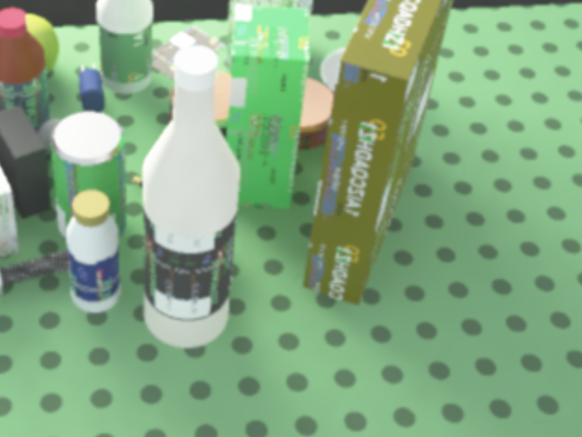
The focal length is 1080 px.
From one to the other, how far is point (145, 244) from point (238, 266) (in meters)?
0.155

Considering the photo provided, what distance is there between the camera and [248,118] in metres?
0.983

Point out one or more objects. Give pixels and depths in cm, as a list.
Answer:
- bottle (17,69): 102.2 cm
- charger (92,90): 111.2 cm

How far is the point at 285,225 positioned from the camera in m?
1.061

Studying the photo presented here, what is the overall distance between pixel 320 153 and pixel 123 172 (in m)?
0.244

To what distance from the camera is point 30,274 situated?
0.969 m

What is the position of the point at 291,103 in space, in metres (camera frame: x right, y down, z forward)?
(0.000, -0.104, 0.968)

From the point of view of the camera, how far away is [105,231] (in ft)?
2.969

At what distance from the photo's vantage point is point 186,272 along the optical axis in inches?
34.53

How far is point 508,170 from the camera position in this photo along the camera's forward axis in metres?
1.141

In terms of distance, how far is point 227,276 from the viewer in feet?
3.007

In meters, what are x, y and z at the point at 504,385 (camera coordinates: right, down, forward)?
(0.183, 0.144, 0.965)

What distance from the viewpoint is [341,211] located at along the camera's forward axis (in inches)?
36.32
